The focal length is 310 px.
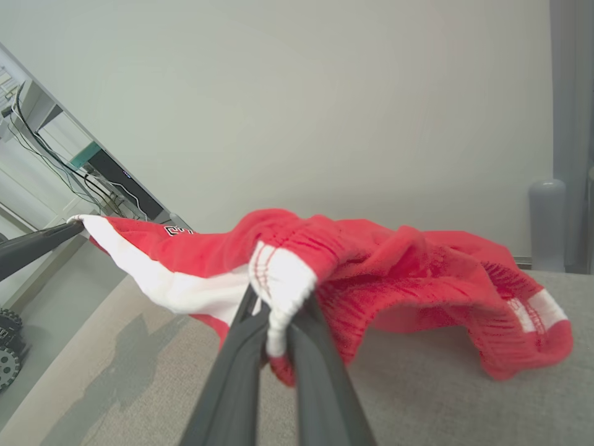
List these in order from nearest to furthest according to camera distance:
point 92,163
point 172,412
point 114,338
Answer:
1. point 172,412
2. point 114,338
3. point 92,163

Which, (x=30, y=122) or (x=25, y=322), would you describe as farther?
(x=25, y=322)

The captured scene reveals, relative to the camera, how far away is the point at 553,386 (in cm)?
15.5

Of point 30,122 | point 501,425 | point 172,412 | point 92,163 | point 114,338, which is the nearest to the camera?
point 501,425

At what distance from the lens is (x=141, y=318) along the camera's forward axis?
42.7 centimetres

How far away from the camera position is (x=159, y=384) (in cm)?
29.6

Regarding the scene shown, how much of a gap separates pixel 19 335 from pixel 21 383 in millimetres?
280

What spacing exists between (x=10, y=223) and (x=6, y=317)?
22.68 inches

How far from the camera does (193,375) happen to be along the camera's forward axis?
0.917ft

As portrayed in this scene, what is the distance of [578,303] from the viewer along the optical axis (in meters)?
0.18

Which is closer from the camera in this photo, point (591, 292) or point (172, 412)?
point (591, 292)

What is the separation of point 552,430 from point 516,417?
0.048 feet

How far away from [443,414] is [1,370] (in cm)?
165.0

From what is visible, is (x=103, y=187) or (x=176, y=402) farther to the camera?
(x=103, y=187)

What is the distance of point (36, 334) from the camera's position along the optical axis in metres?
1.38

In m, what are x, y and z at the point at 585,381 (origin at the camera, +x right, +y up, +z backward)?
(0.147, -0.080, -0.152)

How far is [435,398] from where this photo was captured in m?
0.17

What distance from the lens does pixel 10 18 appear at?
52.5 centimetres

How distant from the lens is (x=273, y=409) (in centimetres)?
20.9

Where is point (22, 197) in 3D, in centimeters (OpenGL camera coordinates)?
(-159.4, 15.5, -165.0)

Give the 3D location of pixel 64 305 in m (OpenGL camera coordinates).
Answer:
(-1.246, -0.435, -1.502)

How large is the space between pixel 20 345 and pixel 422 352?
1744mm

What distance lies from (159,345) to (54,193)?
1960mm
